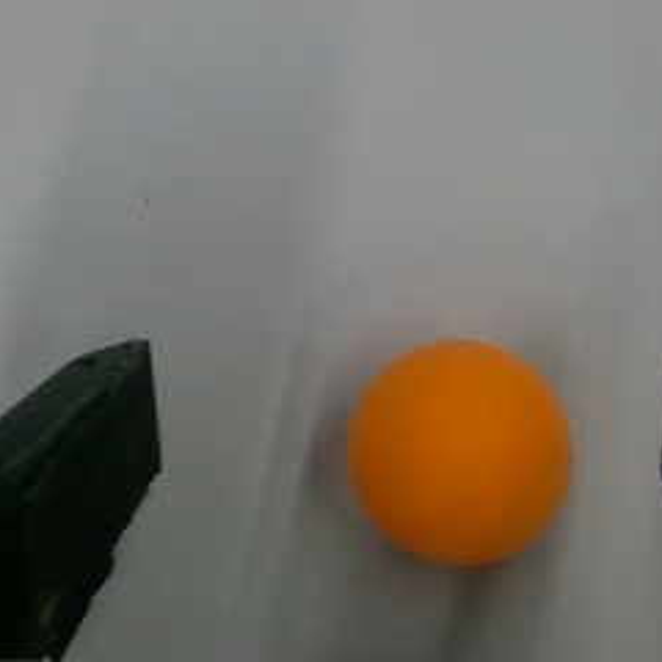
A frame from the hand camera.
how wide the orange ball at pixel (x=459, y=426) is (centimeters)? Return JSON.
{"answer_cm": 4}
